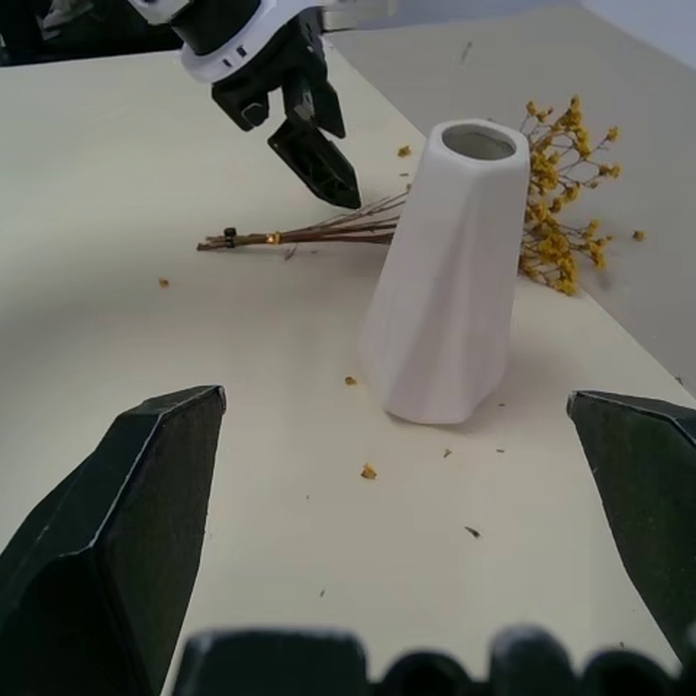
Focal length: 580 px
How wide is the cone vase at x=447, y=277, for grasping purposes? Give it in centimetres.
6.0
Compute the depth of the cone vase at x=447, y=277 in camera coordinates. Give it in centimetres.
24.7
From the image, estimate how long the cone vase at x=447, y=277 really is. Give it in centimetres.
15.0
